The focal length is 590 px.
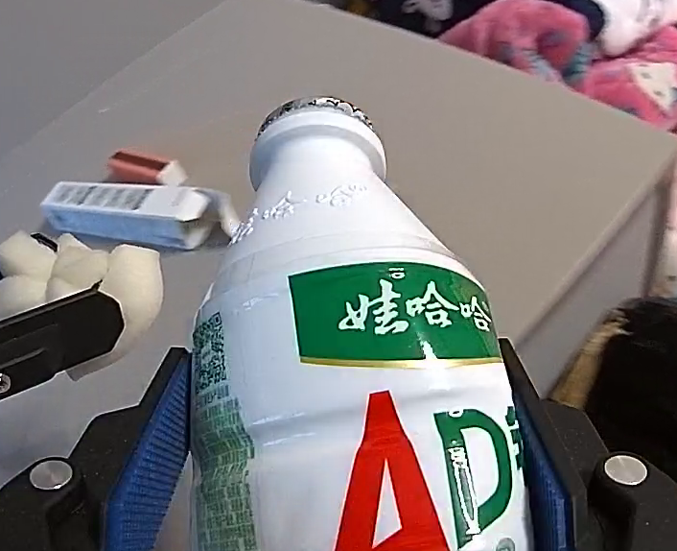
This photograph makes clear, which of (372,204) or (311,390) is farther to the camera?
(372,204)

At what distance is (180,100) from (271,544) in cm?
45.2

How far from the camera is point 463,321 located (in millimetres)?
98

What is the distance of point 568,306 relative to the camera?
0.28m

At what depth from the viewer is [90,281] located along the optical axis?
0.526ft

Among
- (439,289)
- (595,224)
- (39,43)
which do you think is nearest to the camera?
(439,289)

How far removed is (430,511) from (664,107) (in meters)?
0.61

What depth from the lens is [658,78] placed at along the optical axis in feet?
1.83

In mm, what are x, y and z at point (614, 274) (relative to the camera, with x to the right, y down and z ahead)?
(155, 2, 308)

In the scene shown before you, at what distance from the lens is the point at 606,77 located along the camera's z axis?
1.857ft

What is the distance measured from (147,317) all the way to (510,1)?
0.44 m

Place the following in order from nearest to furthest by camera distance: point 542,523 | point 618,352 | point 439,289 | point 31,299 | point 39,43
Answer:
point 542,523 < point 439,289 < point 31,299 < point 618,352 < point 39,43

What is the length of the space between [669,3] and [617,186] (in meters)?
0.50

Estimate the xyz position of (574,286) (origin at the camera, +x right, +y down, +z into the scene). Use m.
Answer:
(0.114, 0.007, 0.270)

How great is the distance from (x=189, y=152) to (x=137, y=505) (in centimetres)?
36.8

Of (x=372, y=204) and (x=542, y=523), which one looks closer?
(x=542, y=523)

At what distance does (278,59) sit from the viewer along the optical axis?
1.522ft

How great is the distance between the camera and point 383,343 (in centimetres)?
9.2

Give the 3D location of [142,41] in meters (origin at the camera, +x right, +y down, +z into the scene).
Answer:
(-0.206, -0.239, 0.554)

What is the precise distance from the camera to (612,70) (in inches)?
22.56

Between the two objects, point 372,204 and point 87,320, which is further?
point 87,320

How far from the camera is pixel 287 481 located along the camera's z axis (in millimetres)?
84

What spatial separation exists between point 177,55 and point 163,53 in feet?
0.09
